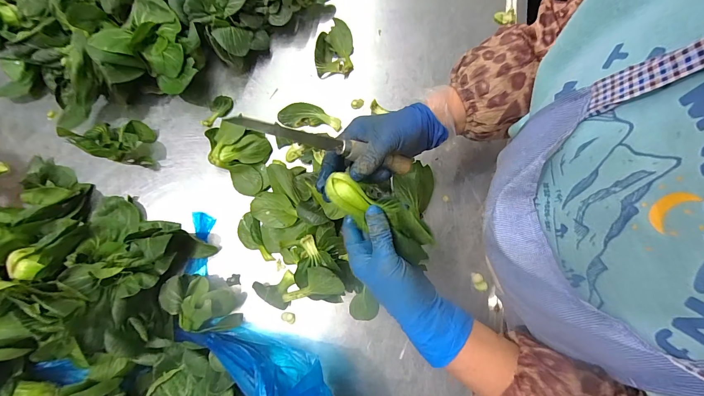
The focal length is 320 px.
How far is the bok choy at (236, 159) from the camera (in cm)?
49.1
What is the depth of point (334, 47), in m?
0.514
